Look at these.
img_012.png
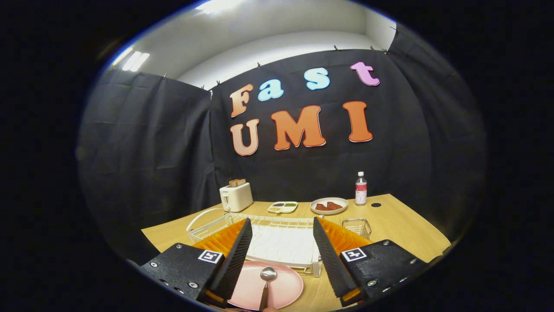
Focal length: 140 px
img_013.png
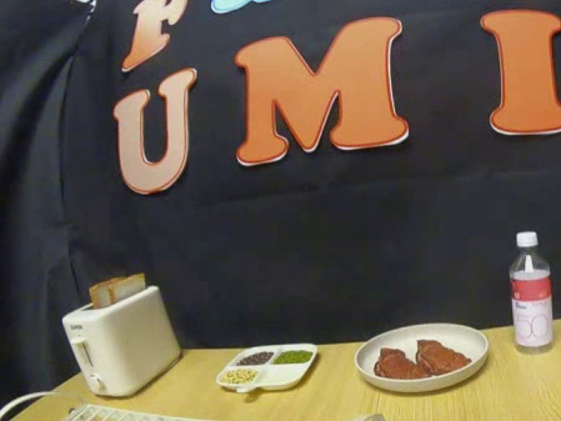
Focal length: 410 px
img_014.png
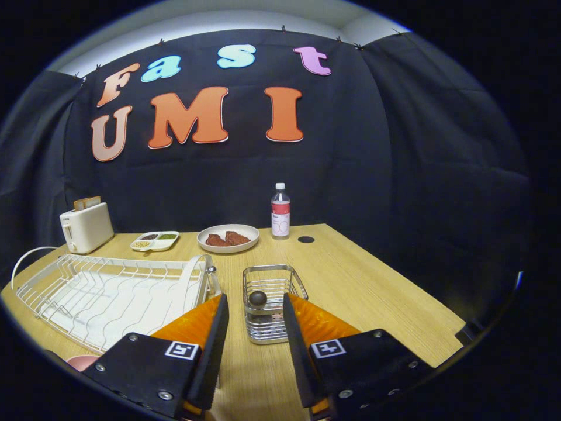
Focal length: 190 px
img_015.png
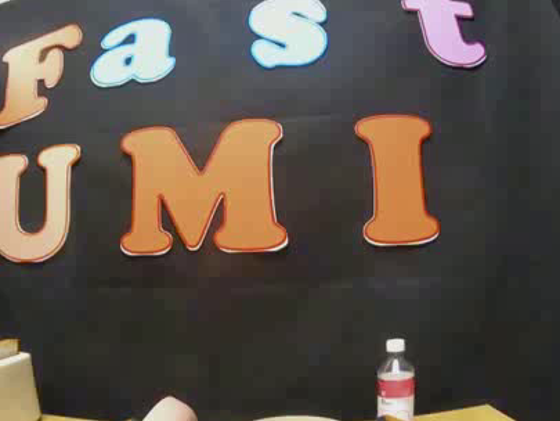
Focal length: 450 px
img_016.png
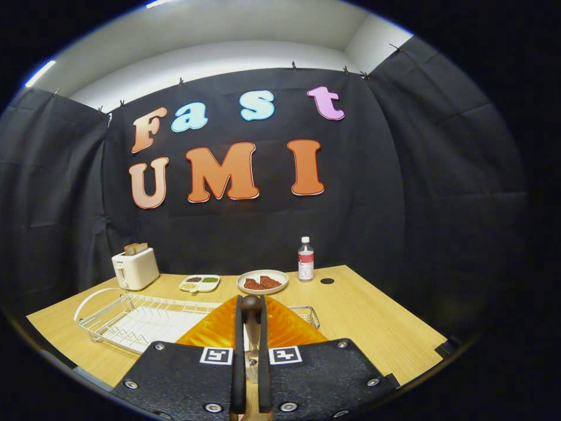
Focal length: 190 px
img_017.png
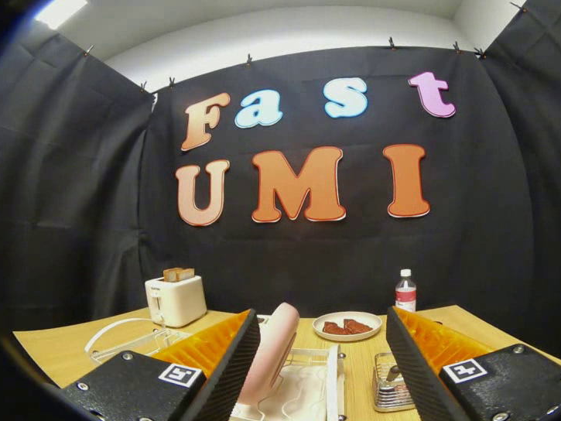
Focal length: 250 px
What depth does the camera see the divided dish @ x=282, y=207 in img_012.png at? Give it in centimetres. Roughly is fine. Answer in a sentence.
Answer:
Seen from the camera, the divided dish @ x=282, y=207 in img_012.png lies at a depth of 73 cm.
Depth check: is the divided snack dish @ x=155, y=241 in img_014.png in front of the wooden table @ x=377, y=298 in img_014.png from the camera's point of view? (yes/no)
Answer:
No.
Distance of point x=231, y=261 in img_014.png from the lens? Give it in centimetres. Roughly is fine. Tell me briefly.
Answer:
The depth of point x=231, y=261 in img_014.png is 43 cm.
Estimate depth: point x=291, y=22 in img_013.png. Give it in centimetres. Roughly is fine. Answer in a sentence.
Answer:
Relative to the camera, point x=291, y=22 in img_013.png sits at a depth of 85 cm.
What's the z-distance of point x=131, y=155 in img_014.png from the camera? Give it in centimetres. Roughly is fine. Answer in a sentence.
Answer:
The distance between the lens and point x=131, y=155 in img_014.png is 63 cm.
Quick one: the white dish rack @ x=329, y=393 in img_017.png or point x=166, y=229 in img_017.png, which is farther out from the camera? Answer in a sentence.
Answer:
Ranking point x=166, y=229 in img_017.png and the white dish rack @ x=329, y=393 in img_017.png by depth, the farther comes out as point x=166, y=229 in img_017.png.
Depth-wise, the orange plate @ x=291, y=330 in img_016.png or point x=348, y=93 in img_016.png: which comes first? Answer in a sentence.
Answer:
Between the orange plate @ x=291, y=330 in img_016.png and point x=348, y=93 in img_016.png, the one more in the foreground is the orange plate @ x=291, y=330 in img_016.png.
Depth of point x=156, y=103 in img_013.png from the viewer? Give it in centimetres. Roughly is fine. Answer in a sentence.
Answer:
The distance between the lens and point x=156, y=103 in img_013.png is 99 cm.
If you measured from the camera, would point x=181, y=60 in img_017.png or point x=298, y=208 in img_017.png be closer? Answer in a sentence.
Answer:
Checking point x=181, y=60 in img_017.png against point x=298, y=208 in img_017.png, the one with less depth is point x=298, y=208 in img_017.png.
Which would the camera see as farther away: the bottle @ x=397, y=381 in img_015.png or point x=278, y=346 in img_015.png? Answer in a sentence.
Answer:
Of the bottle @ x=397, y=381 in img_015.png and point x=278, y=346 in img_015.png, the one farther from the camera is point x=278, y=346 in img_015.png.
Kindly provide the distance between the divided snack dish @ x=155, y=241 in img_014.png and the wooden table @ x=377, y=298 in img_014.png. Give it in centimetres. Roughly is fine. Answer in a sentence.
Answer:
The vector from the divided snack dish @ x=155, y=241 in img_014.png to the wooden table @ x=377, y=298 in img_014.png has a length of 62 cm.
